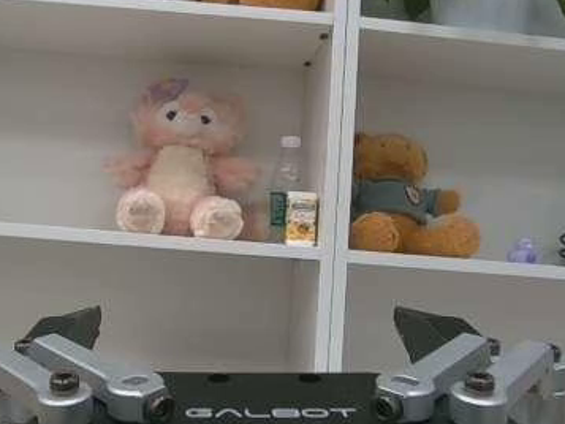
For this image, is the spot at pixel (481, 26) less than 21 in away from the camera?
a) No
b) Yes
a)
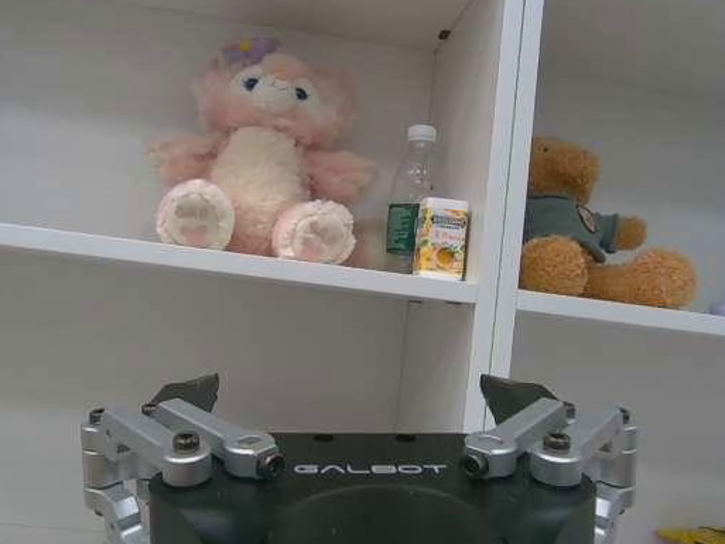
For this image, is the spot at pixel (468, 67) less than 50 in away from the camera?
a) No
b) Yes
b)
